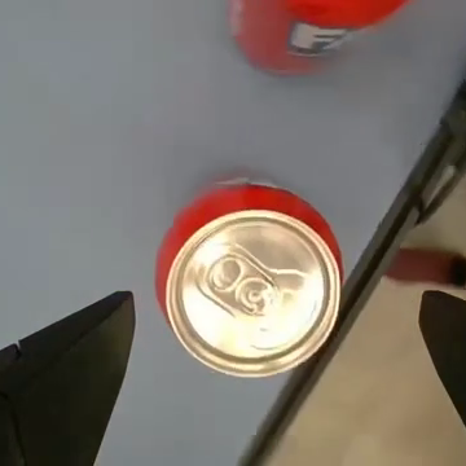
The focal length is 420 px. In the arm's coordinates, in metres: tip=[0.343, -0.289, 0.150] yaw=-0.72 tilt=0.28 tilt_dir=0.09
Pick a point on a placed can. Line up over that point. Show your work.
Placed can: at (249, 273)
Spot straight below the gripper: (260, 290)
Gap right in the picture ≈ -0.003 m
Gap up in the picture ≈ 0.005 m
Picture right, in the arm's axes = (cos(yaw), sin(yaw)) = (cos(-0.72), sin(-0.72)) = (0.752, -0.659)
Picture up, in the arm's axes = (-sin(yaw), cos(yaw)) = (0.659, 0.752)
Move = gap right × picture right + gap up × picture up = -0.003 × (0.752, -0.659) + 0.005 × (0.659, 0.752) = (0.001, 0.006) m
Target = tip + move = (0.343, -0.289) + (0.001, 0.006) = (0.344, -0.283) m
Length of the move = √(0.001² + 0.006²) = 0.006 m
Lined up before the move (within 0.02 m)? 0.006 < 0.02, so yes
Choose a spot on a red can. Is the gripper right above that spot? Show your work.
Red can: at (289, 31)
Spot straight below the gripper: (260, 290)
Gap right in the picture ≈ 0.018 m
Gap up in the picture ≈ 0.085 m
Picture right, in the arm's axes = (cos(yaw), sin(yaw)) = (cos(-0.72), sin(-0.72)) = (0.752, -0.659)
Picture up, in the arm's axes = (-sin(yaw), cos(yaw)) = (0.659, 0.752)
Move = gap right × picture right + gap up × picture up = 0.018 × (0.752, -0.659) + 0.085 × (0.659, 0.752) = (0.070, 0.052) m
Target = tip + move = (0.343, -0.289) + (0.070, 0.052) = (0.413, -0.237) m
Length of the move = √(0.070² + 0.052²) = 0.087 m
Lined up (within 0.02 m)? 0.087 ≥ 0.02, so no
